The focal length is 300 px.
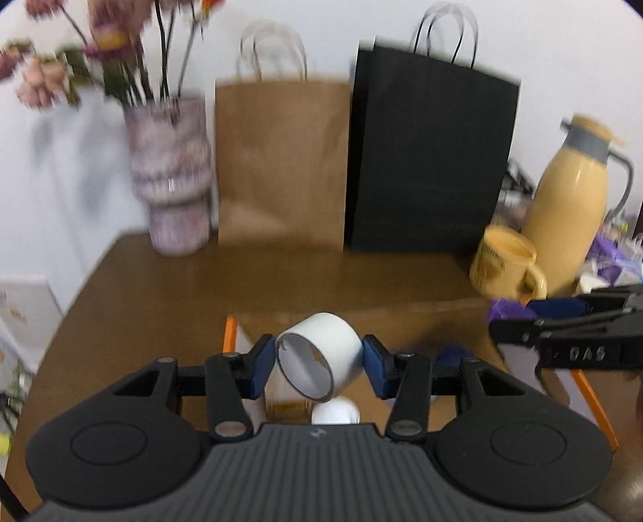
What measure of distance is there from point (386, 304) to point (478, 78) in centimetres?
36.1

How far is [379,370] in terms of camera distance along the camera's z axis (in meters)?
0.110

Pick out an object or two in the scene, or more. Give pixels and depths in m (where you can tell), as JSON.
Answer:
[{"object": "open cardboard box", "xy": [354, 317]}, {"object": "white tape roll", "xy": [322, 357]}, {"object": "brown paper bag", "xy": [281, 161], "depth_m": 0.426}, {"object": "black paper bag", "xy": [430, 161], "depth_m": 0.403}, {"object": "wooden table", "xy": [161, 281], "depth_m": 0.391}]

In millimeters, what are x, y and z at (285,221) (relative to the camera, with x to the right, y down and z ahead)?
(-55, -73, 467)

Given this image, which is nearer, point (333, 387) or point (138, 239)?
point (333, 387)

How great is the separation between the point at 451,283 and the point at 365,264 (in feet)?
0.457

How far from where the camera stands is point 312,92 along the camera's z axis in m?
0.380

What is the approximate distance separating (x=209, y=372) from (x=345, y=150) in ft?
1.313

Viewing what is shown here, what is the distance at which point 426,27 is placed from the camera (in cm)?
36.0

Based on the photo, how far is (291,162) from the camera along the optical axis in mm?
426

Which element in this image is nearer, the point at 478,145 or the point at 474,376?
the point at 474,376

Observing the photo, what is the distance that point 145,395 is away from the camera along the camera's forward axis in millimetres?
77

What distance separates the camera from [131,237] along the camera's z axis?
0.480m

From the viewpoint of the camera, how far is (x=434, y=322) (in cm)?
29.6

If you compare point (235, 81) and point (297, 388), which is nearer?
point (297, 388)

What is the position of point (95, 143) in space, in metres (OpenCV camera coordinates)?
(-0.423, -0.235, 0.410)

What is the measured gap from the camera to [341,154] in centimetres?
42.4

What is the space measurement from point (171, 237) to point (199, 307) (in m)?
0.146
